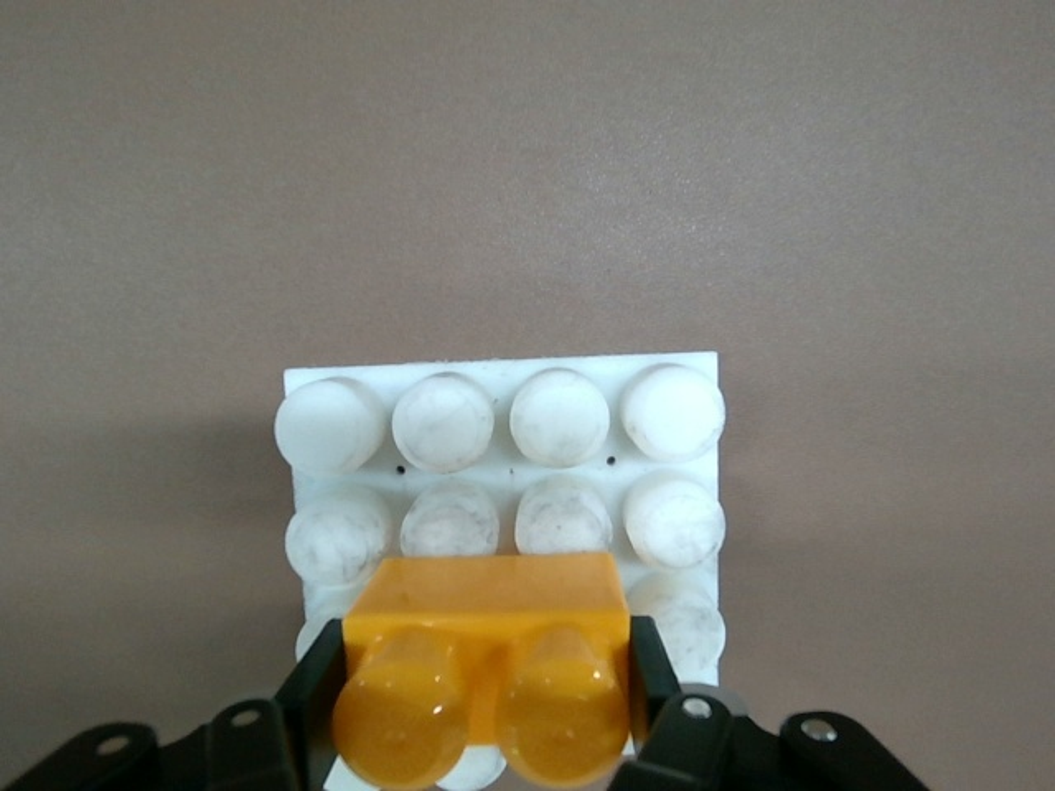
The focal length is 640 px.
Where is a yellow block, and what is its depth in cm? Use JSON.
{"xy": [500, 651], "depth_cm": 13.3}
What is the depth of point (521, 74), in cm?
18.2
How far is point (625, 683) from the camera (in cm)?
13.3
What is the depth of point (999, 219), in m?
0.190
